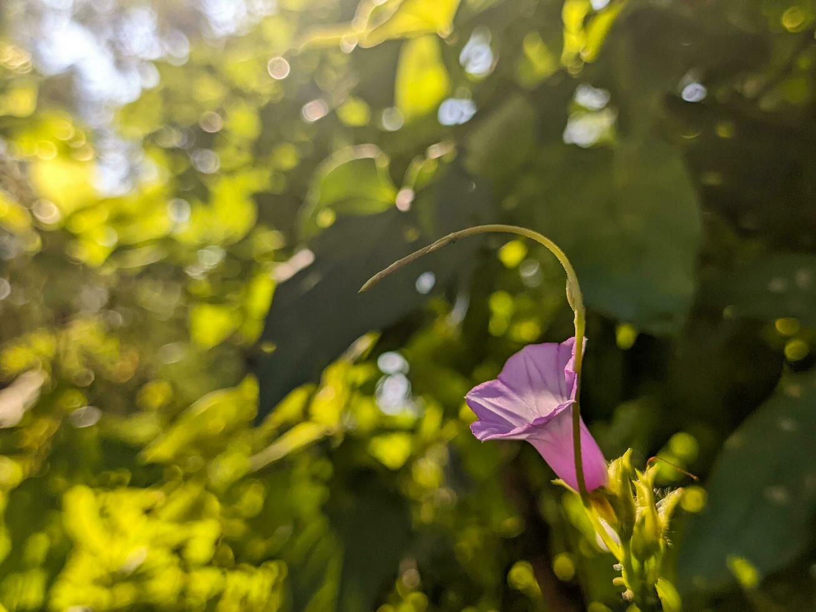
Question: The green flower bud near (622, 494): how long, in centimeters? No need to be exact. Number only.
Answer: 1

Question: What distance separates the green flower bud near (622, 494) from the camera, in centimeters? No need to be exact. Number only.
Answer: 12

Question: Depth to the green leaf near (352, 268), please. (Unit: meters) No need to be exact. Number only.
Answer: 0.17

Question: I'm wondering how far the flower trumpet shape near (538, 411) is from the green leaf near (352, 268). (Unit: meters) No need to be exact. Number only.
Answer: 0.06

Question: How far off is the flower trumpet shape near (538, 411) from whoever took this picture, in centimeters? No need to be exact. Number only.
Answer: 12

